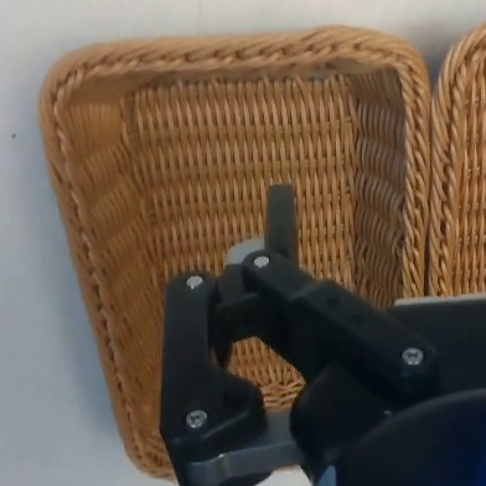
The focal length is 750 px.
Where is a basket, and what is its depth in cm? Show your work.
Pixel: (171, 133)
Opposite edges: (78, 275), (427, 181)
Size in pixels = √((427 - 78)² + (275 - 181)²) = 361 px
Actual size ≈ 19.9 cm
Distance = focal length · actual size / size in pixels = 750 · 19.9 / 361 = 41.3 cm
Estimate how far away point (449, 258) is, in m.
0.44
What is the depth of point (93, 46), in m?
0.35
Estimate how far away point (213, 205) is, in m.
0.46
